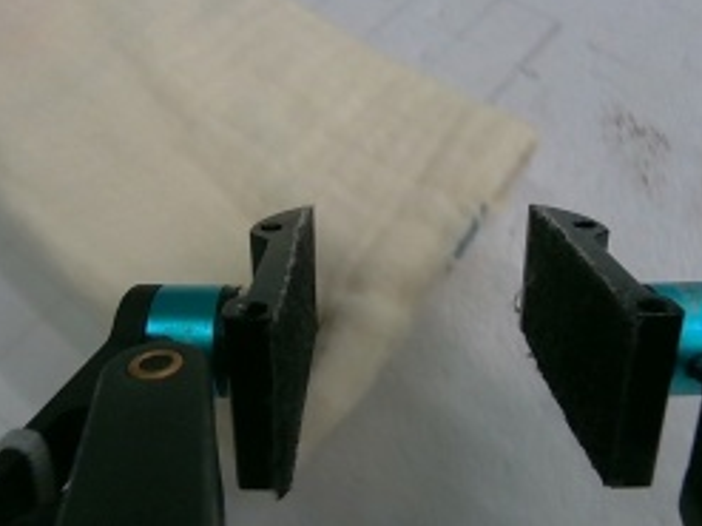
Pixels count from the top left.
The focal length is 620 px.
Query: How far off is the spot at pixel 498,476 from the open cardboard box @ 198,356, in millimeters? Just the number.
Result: not in frame
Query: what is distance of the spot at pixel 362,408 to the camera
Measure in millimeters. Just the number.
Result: 118
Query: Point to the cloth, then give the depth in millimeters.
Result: 112,66, 159 mm
